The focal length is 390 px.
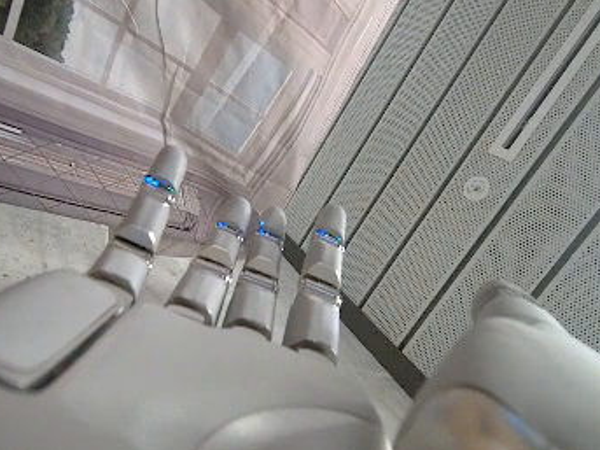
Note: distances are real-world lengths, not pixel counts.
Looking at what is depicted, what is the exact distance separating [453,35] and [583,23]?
38.0 cm

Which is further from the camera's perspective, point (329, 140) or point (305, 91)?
point (329, 140)

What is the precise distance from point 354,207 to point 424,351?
22.06 inches

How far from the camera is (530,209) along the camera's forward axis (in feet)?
3.884

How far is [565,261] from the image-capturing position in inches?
43.25

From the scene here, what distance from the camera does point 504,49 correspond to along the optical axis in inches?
53.53

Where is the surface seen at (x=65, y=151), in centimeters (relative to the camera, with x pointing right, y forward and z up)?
(-35.8, 56.3, 10.3)

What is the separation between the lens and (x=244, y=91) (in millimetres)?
648

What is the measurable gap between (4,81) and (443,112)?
131.0cm

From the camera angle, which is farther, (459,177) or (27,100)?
(459,177)

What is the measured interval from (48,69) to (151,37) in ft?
0.481

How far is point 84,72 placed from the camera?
539 mm

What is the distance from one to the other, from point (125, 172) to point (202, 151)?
5.42 inches

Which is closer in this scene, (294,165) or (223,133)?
(223,133)

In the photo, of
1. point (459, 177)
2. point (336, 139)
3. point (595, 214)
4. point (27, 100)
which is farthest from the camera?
point (336, 139)

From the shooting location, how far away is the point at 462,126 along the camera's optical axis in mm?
1379

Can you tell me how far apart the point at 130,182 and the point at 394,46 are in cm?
134.0

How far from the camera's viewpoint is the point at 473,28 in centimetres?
145.0

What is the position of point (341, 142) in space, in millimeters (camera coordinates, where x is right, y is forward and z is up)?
(167, 1695, 321)

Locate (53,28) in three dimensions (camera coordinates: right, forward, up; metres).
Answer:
(-0.326, 0.493, 0.238)

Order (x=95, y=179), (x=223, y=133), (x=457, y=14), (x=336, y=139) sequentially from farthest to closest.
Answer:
1. (x=336, y=139)
2. (x=457, y=14)
3. (x=223, y=133)
4. (x=95, y=179)

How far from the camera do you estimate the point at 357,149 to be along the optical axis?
1629mm

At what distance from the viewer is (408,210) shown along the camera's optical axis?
1.415 m
